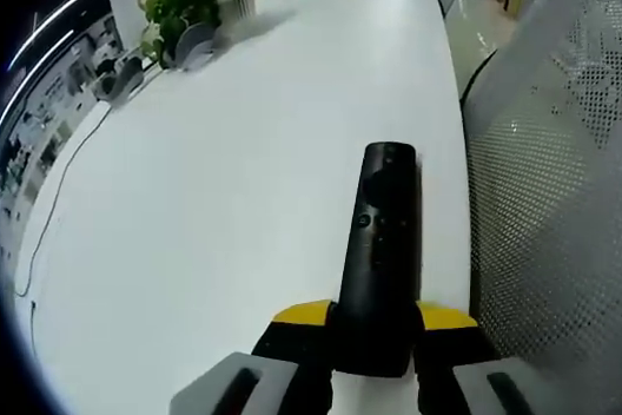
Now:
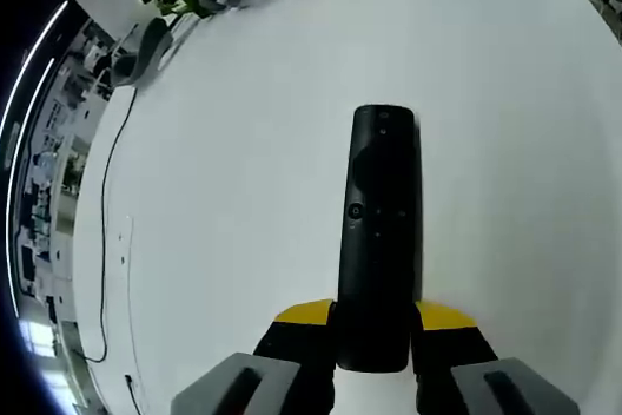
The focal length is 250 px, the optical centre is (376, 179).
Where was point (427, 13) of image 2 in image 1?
[254, 90]
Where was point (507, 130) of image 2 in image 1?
[230, 171]
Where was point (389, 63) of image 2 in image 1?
[205, 125]
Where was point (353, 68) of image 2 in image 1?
[190, 127]
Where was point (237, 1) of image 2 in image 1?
[181, 64]
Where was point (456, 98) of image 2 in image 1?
[218, 149]
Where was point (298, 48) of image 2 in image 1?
[180, 110]
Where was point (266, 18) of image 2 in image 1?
[186, 83]
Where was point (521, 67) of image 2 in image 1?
[279, 127]
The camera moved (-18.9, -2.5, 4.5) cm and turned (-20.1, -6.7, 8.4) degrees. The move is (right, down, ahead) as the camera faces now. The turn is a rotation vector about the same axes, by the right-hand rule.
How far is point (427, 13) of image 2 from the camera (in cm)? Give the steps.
Match in image 1: (254, 90)
Lens distortion: too large to triangulate
Estimated depth ≈ 18.9 cm
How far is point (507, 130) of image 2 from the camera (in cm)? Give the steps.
Match in image 1: (230, 171)
Lens distortion: too large to triangulate
Estimated depth ≈ 14.2 cm
